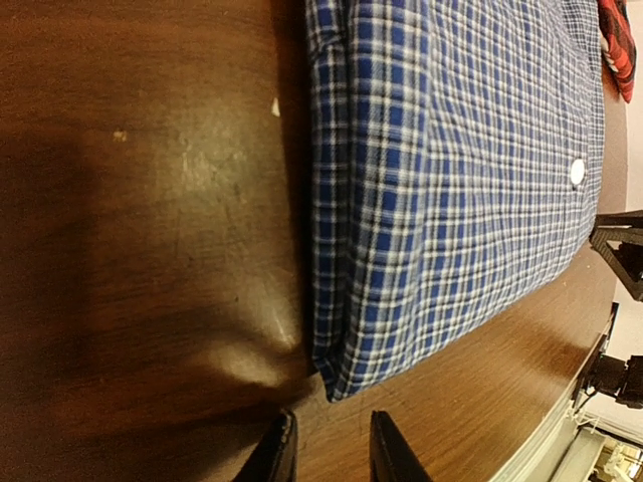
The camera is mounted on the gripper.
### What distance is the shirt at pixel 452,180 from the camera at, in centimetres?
8.9 centimetres

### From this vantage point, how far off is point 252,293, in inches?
3.4 inches

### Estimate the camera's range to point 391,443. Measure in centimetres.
7.2 centimetres

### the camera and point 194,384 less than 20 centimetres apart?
yes

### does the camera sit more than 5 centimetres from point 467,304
yes

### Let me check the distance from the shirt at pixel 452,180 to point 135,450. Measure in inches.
4.6 inches

